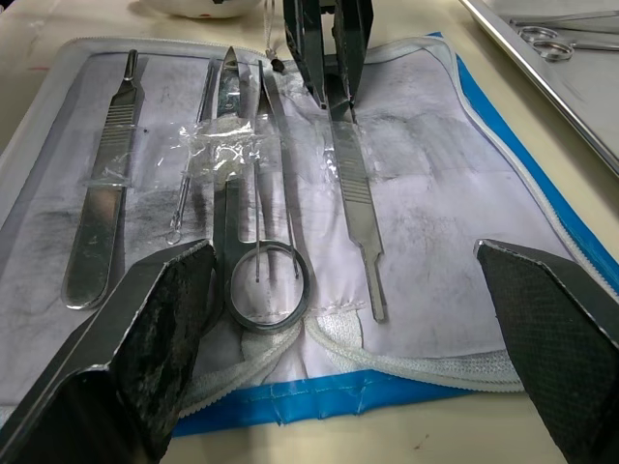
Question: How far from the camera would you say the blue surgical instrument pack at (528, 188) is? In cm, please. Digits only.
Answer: 12.1

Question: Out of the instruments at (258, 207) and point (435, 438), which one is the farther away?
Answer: instruments at (258, 207)

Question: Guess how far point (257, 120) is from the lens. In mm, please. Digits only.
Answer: 138

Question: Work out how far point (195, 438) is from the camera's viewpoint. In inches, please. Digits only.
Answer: 3.0

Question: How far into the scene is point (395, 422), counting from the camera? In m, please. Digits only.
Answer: 0.080

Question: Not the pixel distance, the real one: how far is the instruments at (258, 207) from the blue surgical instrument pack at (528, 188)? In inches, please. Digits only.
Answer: 3.4

